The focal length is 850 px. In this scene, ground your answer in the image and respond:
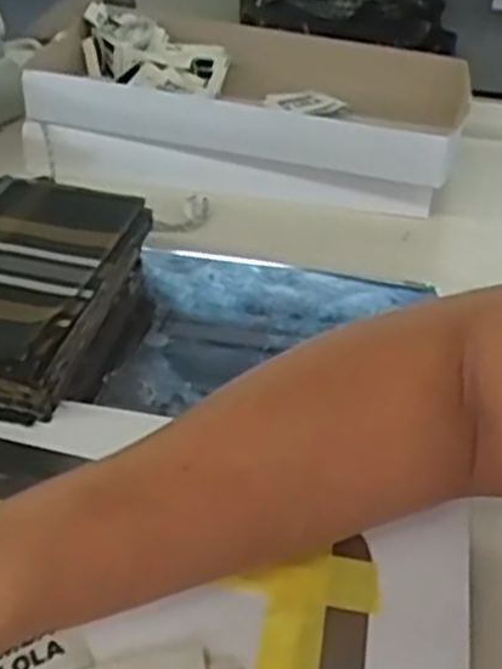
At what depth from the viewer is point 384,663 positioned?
0.33 metres

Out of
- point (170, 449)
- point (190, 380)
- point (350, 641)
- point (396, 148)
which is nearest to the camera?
point (170, 449)

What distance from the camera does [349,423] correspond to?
0.32 m

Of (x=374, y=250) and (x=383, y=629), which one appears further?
(x=374, y=250)

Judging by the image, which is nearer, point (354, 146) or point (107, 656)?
point (107, 656)

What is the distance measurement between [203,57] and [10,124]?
0.17 meters

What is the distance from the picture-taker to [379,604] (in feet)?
1.15

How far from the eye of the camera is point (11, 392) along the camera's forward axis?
0.41 m

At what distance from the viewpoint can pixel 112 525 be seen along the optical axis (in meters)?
0.28

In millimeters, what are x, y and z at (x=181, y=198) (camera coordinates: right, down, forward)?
(-48, -95, 596)

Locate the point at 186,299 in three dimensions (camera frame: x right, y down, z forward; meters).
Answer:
(-0.038, -0.021, 0.505)

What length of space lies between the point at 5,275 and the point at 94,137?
20.9cm

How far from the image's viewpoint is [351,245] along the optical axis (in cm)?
60.1

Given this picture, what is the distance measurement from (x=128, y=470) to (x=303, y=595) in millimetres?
101

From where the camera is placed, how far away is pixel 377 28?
7.431 ft

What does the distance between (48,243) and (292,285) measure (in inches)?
5.72

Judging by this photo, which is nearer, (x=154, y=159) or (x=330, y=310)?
(x=330, y=310)

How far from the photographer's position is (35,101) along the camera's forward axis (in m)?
0.62

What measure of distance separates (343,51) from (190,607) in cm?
51.7

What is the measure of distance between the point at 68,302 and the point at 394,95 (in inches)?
16.36

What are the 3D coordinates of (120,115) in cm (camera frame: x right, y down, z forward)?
(-9.3, -15.7, 61.2)

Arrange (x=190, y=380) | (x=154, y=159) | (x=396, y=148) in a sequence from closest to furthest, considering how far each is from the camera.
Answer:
1. (x=190, y=380)
2. (x=396, y=148)
3. (x=154, y=159)

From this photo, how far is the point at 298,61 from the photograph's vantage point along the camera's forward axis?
0.74 m
